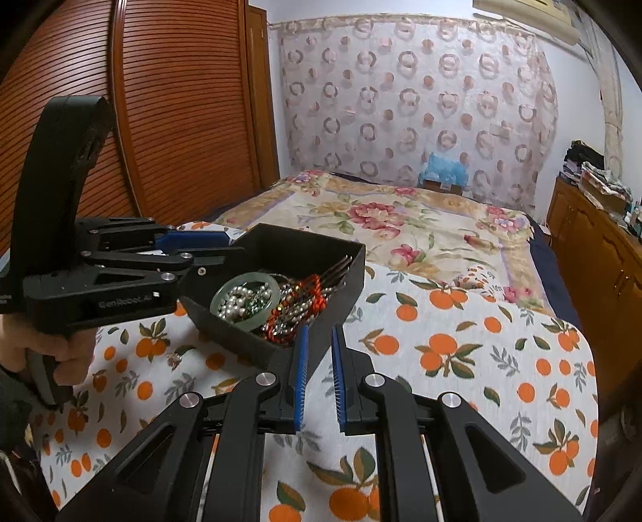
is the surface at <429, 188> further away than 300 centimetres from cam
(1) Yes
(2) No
2
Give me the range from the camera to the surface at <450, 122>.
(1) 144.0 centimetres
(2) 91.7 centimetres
1
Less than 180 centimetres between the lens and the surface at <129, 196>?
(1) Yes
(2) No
1
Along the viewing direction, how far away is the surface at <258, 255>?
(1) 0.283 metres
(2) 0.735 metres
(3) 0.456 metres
1
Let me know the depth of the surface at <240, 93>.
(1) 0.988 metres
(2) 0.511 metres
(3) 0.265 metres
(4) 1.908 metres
1
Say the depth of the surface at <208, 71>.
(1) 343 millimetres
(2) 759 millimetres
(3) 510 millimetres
2
